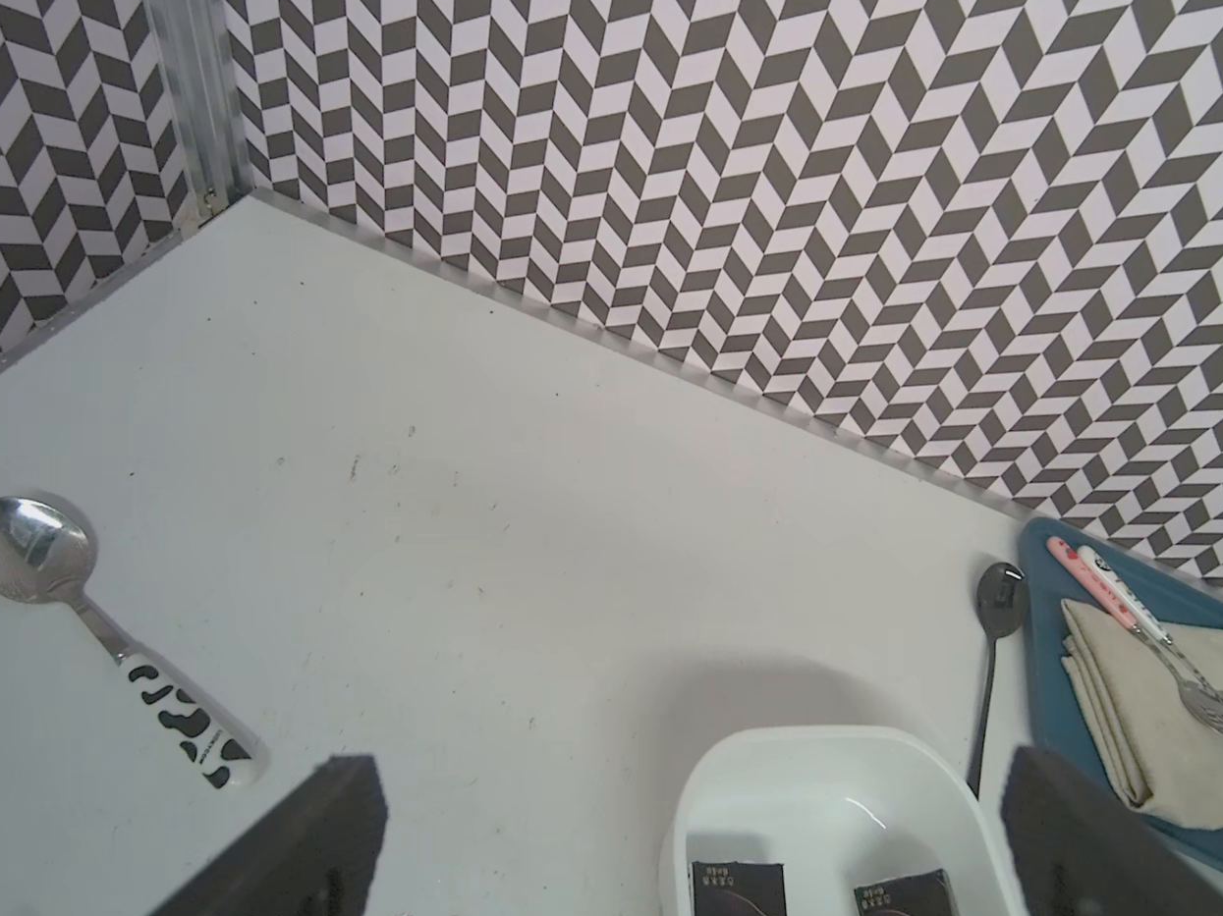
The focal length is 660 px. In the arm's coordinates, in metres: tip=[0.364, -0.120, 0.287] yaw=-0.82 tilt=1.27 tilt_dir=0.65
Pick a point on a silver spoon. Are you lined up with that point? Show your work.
Silver spoon: at (31, 547)
Going straight down, the gripper lands: below the picture
Error right in the picture ≈ -0.231 m
Error up in the picture ≈ 0.142 m
Picture right, in the arm's axes = (cos(yaw), sin(yaw)) = (cos(-0.82), sin(-0.82)) = (0.682, -0.731)
Picture up, in the arm's axes = (-sin(yaw), cos(yaw)) = (0.731, 0.682)
Move = error right * picture right + error up * picture up = -0.231 * (0.682, -0.731) + 0.142 * (0.731, 0.682) = (-0.054, 0.266) m
Target = tip + move = (0.364, -0.120) + (-0.054, 0.266) = (0.310, 0.146) m
Length of the move = sqrt((-0.054)^2 + 0.266^2) = 0.271 m
Lined up (within 0.02 m)? 0.271 >= 0.02, so no
